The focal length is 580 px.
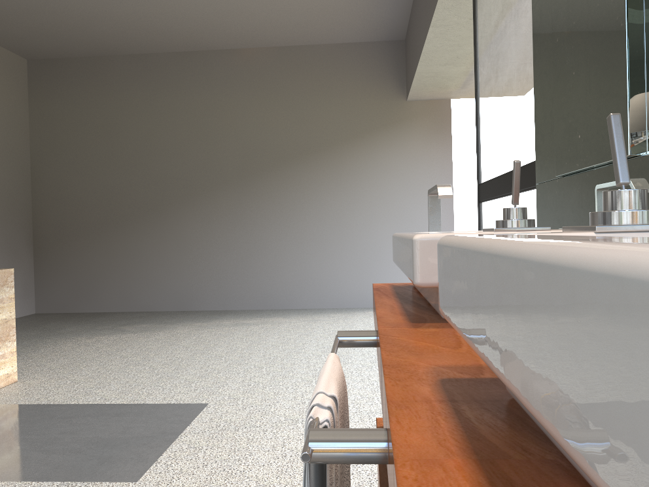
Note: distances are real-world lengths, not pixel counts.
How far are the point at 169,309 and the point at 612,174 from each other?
6.16 m

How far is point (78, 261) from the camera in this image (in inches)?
268

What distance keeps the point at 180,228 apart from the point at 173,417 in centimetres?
419

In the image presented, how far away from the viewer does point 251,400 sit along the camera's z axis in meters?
3.02

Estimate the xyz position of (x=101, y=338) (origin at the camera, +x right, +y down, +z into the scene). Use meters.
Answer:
(-1.93, 0.82, 5.01)

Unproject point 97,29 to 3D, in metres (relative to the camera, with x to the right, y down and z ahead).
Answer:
(-2.32, -2.18, 5.88)

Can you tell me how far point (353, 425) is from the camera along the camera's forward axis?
2590mm

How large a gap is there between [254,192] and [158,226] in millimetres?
1196

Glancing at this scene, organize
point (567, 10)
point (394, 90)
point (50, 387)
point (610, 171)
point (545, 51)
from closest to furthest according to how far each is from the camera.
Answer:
point (610, 171) < point (567, 10) < point (545, 51) < point (50, 387) < point (394, 90)

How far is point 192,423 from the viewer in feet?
8.80

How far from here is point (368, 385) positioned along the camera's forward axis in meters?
3.25

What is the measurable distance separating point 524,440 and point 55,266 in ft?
23.7

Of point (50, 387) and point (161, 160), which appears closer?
point (50, 387)

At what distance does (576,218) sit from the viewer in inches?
52.4

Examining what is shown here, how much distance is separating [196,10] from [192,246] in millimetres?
2585

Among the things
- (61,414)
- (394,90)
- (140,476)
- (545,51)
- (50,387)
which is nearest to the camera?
(545,51)

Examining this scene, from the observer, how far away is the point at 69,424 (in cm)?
271

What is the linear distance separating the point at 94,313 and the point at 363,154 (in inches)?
142

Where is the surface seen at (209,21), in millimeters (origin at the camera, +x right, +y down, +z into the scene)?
(-1155, -2214, 5777)

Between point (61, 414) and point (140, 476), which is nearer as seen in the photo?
point (140, 476)

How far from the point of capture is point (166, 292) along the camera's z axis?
675 cm

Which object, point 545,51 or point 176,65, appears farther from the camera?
point 176,65

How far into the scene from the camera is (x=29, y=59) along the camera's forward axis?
22.3 feet
